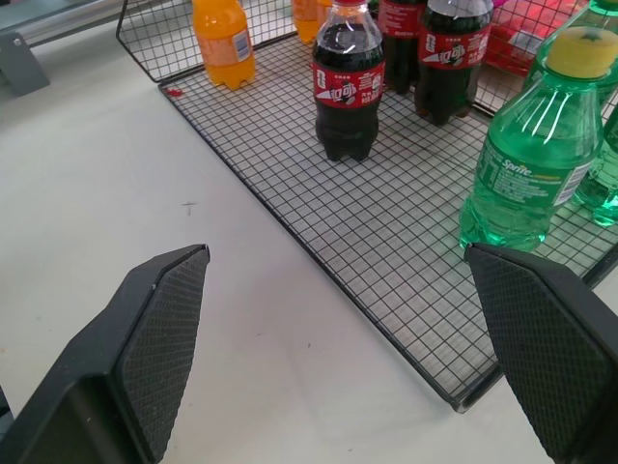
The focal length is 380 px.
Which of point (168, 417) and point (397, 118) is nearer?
point (168, 417)

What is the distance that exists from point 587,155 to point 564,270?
7.00 inches

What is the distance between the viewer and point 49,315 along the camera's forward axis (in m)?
0.288

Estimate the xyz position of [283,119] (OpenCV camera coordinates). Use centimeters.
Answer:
(-2.5, -12.5, 43.0)

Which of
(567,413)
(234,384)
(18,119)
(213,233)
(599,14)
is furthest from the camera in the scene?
(18,119)

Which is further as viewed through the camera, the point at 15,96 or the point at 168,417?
the point at 15,96

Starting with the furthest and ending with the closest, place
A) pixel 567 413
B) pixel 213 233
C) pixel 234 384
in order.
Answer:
pixel 213 233 → pixel 234 384 → pixel 567 413

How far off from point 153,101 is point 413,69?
1.012ft

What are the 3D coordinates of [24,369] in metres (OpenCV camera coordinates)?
(-0.195, 0.096, 0.262)

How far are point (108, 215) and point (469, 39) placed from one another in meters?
0.357

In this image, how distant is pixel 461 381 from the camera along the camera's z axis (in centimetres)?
24.6

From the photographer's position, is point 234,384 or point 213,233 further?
point 213,233

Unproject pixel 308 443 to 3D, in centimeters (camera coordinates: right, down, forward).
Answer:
(0.2, 12.7, 22.7)

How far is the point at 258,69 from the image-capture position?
503 mm

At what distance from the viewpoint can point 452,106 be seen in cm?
38.2

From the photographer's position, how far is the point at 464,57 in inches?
13.29

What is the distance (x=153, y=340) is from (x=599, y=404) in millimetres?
75

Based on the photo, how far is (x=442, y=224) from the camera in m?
0.326

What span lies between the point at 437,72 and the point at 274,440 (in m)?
0.331

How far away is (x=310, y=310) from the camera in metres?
0.283

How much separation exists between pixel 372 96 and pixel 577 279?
275 millimetres

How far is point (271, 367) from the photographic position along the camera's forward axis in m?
0.257

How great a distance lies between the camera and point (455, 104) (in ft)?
1.246
